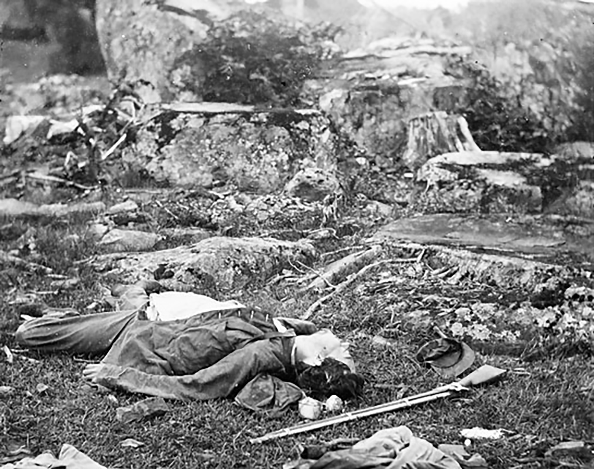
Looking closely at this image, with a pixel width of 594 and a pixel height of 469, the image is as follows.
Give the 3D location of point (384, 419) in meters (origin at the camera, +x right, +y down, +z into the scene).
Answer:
(0.46, 0.98, 4.43)

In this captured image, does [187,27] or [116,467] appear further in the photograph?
[187,27]

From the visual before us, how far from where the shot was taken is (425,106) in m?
5.39

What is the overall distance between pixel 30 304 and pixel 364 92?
2.54 meters

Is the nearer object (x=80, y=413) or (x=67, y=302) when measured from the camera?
(x=80, y=413)

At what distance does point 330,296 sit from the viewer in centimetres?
529

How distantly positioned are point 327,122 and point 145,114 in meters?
1.23

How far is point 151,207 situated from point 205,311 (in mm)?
1014

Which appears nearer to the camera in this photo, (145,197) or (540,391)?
(540,391)

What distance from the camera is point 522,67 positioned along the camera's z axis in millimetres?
5344

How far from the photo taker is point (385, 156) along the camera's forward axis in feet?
17.9

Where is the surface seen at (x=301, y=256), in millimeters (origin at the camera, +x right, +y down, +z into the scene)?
(30, 145, 5391)

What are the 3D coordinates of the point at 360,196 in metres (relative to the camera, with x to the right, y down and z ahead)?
(0.41, -0.25, 5.43)

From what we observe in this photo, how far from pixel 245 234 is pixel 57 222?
1285 millimetres

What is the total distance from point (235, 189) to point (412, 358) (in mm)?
1587

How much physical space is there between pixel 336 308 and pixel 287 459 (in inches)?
53.0

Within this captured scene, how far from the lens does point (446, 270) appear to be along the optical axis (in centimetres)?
523

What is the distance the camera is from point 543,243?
521 centimetres

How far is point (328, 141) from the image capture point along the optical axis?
5.48 m

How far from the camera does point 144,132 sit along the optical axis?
5613 mm

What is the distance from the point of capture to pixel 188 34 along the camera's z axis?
5555mm
